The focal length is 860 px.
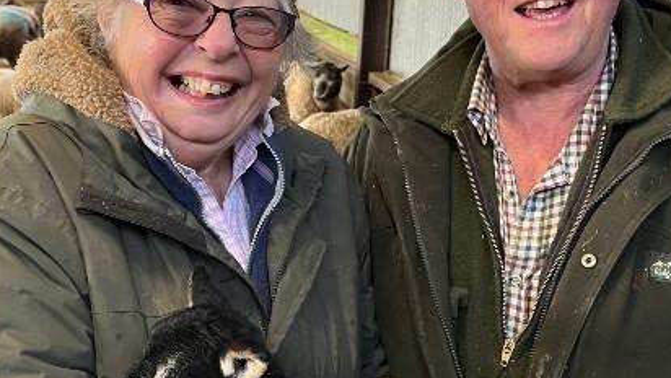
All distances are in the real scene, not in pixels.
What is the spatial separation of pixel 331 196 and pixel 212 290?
410mm

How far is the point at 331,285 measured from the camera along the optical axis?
196 cm

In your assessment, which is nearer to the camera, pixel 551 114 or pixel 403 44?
pixel 551 114

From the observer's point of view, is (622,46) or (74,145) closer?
(74,145)

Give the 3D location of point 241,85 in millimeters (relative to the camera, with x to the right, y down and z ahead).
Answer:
(-217, -241, 2015)

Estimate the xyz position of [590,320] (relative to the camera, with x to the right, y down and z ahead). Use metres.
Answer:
(0.54, 0.28, 1.82)

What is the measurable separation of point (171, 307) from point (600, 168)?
979 millimetres

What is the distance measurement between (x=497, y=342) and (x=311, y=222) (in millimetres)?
512

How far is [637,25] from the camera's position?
82.6 inches

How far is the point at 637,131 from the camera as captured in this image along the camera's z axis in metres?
1.87

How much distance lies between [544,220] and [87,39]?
1.16 meters

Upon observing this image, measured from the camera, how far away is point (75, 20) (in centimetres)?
204

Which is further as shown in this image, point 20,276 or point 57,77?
point 57,77

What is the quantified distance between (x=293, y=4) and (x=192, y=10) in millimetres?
295

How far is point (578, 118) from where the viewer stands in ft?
6.77

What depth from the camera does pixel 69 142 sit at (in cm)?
173

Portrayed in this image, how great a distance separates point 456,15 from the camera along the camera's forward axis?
25.1 ft

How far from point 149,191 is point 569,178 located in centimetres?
96

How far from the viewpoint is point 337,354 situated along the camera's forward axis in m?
1.98

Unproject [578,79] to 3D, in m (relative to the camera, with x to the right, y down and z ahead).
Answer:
(0.59, -0.26, 2.05)

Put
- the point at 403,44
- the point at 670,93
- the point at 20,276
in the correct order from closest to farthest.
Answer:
the point at 20,276, the point at 670,93, the point at 403,44

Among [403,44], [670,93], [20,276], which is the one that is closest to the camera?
[20,276]

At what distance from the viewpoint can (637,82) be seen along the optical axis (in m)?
1.95
